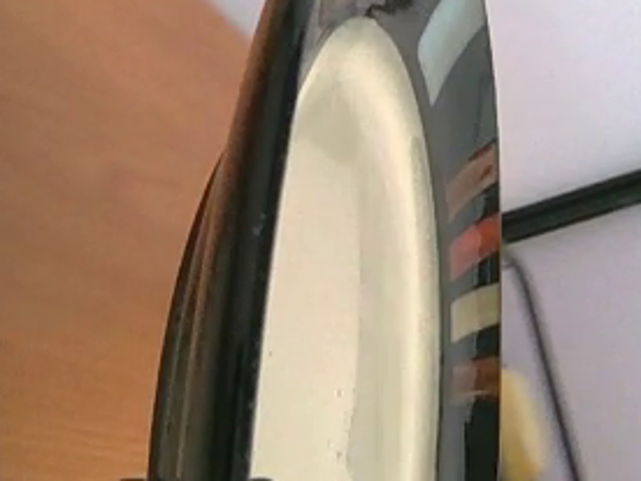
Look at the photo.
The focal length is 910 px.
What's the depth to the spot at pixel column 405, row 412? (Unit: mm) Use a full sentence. From where the picture was taken, the spot at pixel column 405, row 412 is about 228 millimeters away.
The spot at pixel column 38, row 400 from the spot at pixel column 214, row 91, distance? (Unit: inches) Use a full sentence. The vector from the spot at pixel column 38, row 400 to the spot at pixel column 214, row 91 has a length of 11.9 inches.
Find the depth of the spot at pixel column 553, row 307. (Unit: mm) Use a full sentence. The spot at pixel column 553, row 307 sits 1080 millimeters from the camera.
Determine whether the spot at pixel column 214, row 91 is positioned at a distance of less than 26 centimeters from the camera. No.
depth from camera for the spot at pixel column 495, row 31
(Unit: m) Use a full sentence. The camera is separated from the spot at pixel column 495, row 31 by 0.743 meters.
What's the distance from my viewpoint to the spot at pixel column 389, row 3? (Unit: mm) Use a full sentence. The depth of the spot at pixel column 389, row 3 is 180 millimeters.
